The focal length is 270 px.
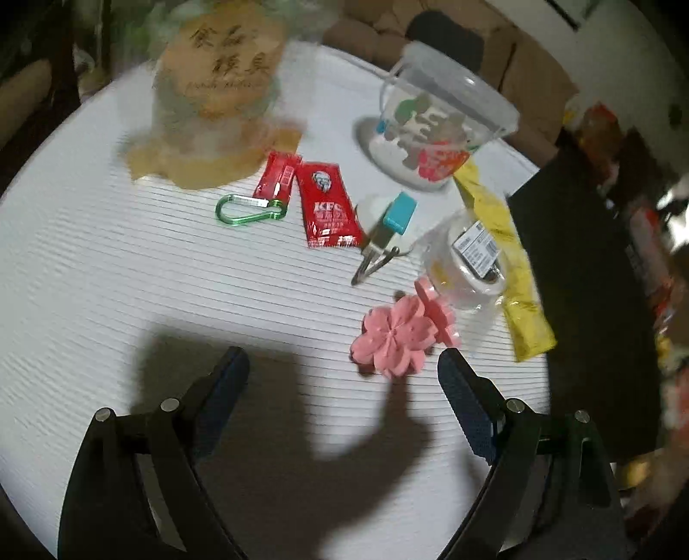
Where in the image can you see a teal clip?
(388, 233)

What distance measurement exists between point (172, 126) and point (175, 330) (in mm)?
110

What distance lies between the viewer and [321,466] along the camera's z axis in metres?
0.104

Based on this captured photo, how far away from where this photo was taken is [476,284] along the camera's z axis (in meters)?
0.155

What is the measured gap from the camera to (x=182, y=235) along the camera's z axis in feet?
0.429

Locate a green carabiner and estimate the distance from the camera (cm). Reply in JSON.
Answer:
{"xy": [250, 209], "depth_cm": 15.4}

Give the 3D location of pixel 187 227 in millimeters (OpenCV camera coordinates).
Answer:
(-90, -30, 134)

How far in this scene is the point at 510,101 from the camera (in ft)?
3.173

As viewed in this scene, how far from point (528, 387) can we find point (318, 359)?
180 mm

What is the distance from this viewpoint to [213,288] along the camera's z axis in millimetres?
125

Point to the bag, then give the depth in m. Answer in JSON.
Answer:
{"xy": [220, 95], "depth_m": 0.102}

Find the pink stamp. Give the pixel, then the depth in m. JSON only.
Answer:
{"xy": [396, 334], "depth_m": 0.134}

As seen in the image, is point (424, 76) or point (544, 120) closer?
point (424, 76)

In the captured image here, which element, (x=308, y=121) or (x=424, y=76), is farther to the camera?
(x=308, y=121)

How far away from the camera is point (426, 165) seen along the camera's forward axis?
195mm

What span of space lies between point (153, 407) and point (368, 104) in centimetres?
35.2

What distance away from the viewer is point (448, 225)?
171 millimetres

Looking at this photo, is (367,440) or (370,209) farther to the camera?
(370,209)

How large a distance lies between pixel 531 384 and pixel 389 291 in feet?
0.514

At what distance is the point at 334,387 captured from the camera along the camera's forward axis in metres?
0.125

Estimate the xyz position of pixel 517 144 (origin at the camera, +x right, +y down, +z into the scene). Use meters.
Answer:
(0.709, -0.543, 0.802)
